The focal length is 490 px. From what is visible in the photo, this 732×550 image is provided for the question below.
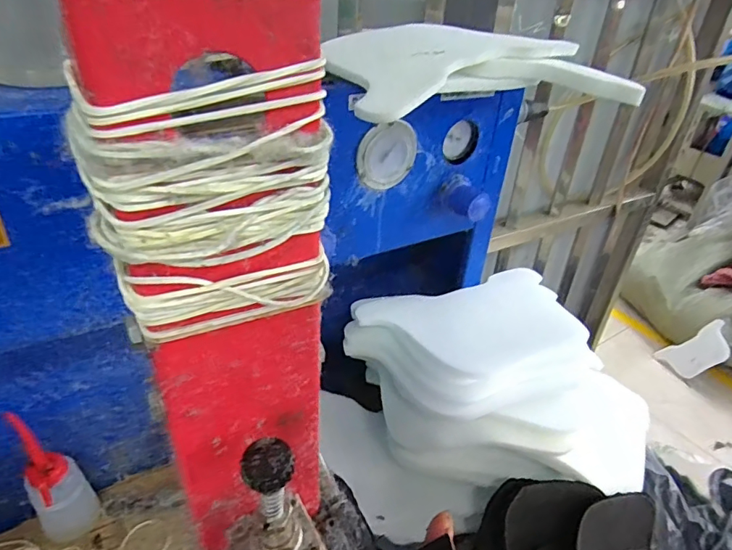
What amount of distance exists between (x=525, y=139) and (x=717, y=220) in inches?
72.41

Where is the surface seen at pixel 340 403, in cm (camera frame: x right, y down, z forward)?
(-2.8, 14.5, 55.4)

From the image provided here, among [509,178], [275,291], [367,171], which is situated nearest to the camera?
[275,291]

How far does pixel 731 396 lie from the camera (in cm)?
161.9

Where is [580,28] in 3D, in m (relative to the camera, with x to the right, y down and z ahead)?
(0.298, -0.343, 0.681)

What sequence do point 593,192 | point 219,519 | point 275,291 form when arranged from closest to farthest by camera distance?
point 275,291
point 219,519
point 593,192

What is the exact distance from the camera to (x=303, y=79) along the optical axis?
5.06 inches

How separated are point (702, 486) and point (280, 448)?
40.43 inches

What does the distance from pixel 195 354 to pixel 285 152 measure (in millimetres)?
73

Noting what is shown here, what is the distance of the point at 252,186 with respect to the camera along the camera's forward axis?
0.444 feet

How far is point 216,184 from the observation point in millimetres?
130

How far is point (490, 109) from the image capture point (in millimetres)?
438

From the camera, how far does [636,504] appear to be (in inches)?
18.34

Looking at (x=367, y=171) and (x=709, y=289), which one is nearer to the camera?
(x=367, y=171)

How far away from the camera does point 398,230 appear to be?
446 mm

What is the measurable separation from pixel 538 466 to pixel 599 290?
66.2 cm

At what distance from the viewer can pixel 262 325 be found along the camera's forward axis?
0.166 m

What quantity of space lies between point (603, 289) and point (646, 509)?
25.14 inches

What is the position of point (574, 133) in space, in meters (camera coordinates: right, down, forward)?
(0.320, -0.217, 0.752)

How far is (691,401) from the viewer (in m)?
1.571

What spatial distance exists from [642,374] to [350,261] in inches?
61.12

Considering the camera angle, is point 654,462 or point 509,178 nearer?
point 509,178
